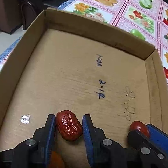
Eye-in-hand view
distance camera the cardboard tray at 95,65
Measure in centimetres. Reply in plain English. It's roughly 18.2 cm from the lens.
From the camera's point of view, is the red date at 69,128 more than 26 cm away? Yes or no? no
Compute the depth of the spot at 69,25 in camera coordinates. Measure in centimetres. Reply in plain English. I'd say 19.0 cm.
Along the viewing direction, how far away is the spot at 76,64, in centimetres? Reply in plain English. That's 17.4 cm.
Tell me how far into the scene the spot at 37,35 sits, measured from the camera. Measure in centimetres. Reply in plain English. Maybe 17.1 cm.
I'm trying to tell which is farther from the camera, the spot at 151,9 or the spot at 32,87. Reply in plain English. The spot at 151,9, I'd say.
Tell me the distance between the camera and the spot at 75,151. Measure in centimetres. Reply in plain English. The depth is 12.2 cm.
Where along the depth axis is the spot at 115,109, counting from the camera, in centimetres? Reply in plain English. Depth: 15.7 cm.
